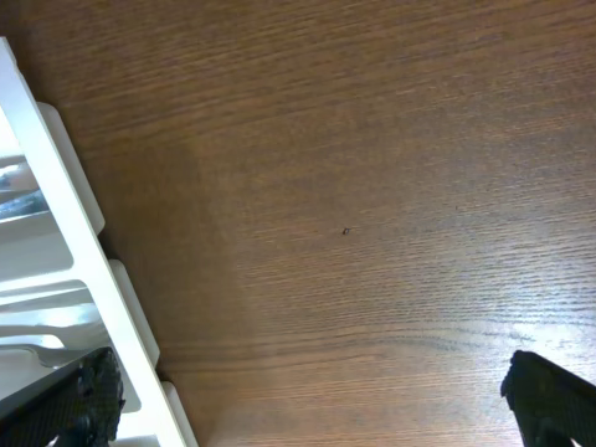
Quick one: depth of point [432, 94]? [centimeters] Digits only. 21.7
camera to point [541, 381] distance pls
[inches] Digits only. 3.1
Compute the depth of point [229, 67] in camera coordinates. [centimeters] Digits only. 22.7
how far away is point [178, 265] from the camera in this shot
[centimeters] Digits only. 27.7
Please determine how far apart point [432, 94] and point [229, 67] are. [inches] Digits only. 4.5
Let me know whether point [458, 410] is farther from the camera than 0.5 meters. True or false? false
